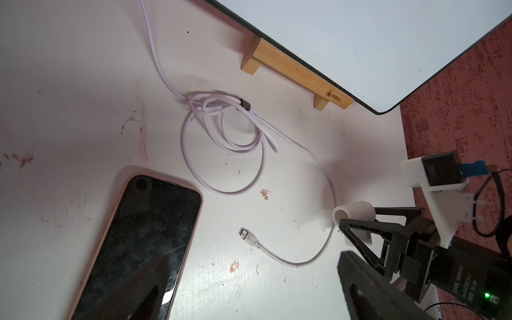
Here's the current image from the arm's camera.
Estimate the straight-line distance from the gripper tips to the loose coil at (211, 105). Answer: 177 mm.
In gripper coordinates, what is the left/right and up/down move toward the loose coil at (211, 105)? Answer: Left by 53 mm, up by 43 mm.
